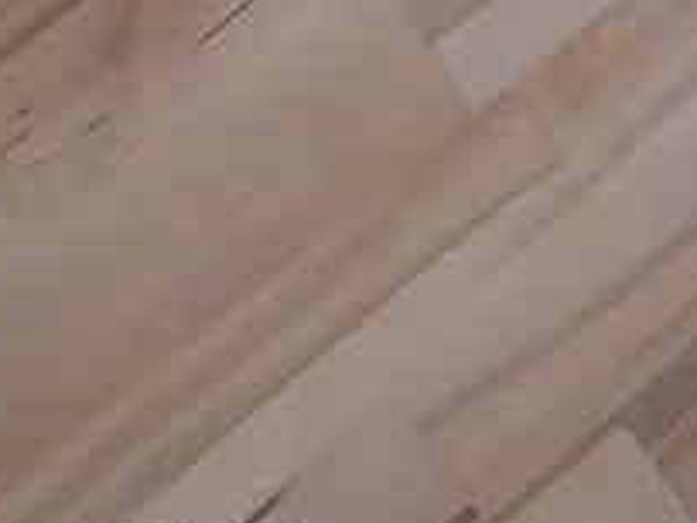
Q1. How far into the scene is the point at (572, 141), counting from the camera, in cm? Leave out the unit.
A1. 35.0

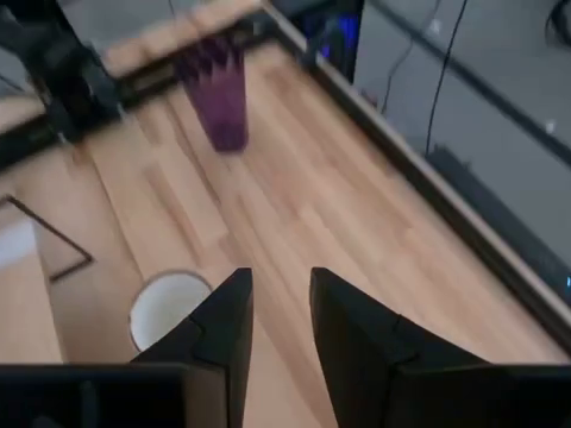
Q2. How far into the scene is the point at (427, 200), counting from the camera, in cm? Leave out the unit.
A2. 55.7

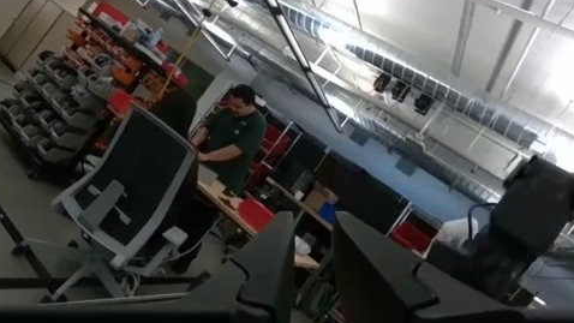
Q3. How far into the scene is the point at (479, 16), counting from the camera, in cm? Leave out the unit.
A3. 272.6

